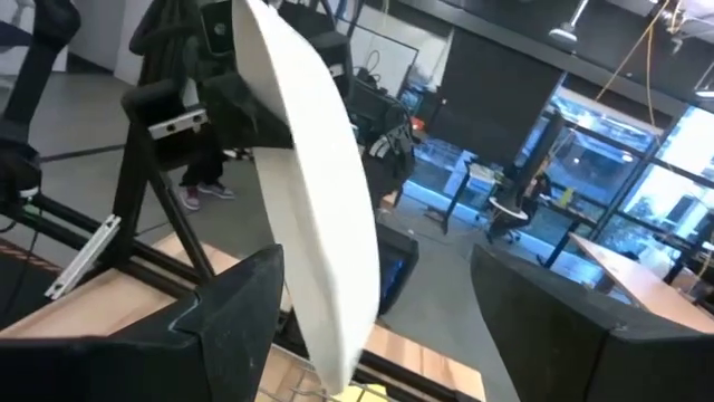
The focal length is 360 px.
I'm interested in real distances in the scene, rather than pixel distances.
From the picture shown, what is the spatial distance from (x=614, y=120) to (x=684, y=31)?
99.1cm

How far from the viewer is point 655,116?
380.9cm

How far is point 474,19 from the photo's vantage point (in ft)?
13.416

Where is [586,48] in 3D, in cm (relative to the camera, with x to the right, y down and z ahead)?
(248.0, -160.6, 388.0)

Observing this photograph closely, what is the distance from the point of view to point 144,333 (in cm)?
5.8

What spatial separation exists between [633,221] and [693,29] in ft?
6.395

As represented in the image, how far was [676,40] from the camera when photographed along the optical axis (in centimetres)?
367.0

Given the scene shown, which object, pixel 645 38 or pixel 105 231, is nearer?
pixel 105 231

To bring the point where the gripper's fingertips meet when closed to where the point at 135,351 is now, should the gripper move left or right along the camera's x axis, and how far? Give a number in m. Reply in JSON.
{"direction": "left", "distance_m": 0.037}

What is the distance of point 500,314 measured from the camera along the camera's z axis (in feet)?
0.297

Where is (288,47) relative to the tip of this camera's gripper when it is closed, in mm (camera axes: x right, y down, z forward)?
(-38, -78, 35)

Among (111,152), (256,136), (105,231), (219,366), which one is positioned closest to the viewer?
(219,366)

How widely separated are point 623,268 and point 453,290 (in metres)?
1.360

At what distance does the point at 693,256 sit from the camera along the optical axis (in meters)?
3.095

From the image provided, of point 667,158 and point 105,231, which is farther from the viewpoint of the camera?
point 667,158

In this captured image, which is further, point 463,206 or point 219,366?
point 463,206

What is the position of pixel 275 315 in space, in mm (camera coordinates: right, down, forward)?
(-22, 31, 96)

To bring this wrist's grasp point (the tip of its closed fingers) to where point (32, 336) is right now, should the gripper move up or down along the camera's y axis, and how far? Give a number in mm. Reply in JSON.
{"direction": "down", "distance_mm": 173}

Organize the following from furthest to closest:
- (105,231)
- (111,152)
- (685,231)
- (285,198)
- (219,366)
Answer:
(685,231) → (111,152) → (105,231) → (285,198) → (219,366)

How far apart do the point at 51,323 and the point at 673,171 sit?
16.241 ft

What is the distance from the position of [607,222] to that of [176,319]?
186.21 inches

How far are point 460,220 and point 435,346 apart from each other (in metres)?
2.370

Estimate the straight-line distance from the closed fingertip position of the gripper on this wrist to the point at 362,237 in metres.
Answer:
0.028

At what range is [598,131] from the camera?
3940 mm

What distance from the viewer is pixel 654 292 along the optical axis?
2.629 metres

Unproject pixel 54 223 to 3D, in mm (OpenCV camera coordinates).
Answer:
(-581, 50, 693)

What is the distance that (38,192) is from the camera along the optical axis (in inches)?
28.14
